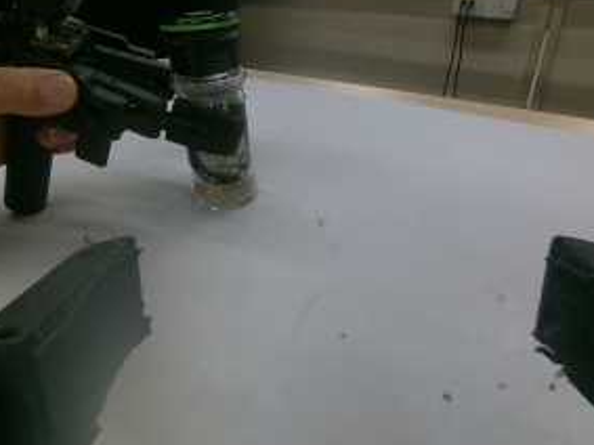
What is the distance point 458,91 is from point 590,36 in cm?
37.8

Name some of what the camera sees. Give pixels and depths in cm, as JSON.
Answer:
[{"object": "jar", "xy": [223, 175], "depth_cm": 26.9}]

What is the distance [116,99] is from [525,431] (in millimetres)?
214

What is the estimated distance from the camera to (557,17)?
4.152 ft

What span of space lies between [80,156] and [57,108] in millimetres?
49

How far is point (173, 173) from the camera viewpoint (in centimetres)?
32.5

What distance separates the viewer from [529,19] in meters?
1.30

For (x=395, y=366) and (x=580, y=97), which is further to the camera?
(x=580, y=97)

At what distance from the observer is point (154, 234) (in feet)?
0.85

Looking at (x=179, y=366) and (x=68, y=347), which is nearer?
(x=68, y=347)

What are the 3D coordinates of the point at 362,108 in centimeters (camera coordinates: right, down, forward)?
(6.1, -10.7, 42.7)

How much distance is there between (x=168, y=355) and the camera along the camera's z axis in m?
0.18

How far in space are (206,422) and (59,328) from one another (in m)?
0.11

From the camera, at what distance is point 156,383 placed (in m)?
0.17

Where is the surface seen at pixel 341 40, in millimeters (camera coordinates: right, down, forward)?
(150, -619, 1557)

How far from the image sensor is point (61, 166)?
339 mm

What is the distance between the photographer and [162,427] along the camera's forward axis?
0.16 meters

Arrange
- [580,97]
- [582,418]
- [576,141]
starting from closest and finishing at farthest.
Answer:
[582,418]
[576,141]
[580,97]
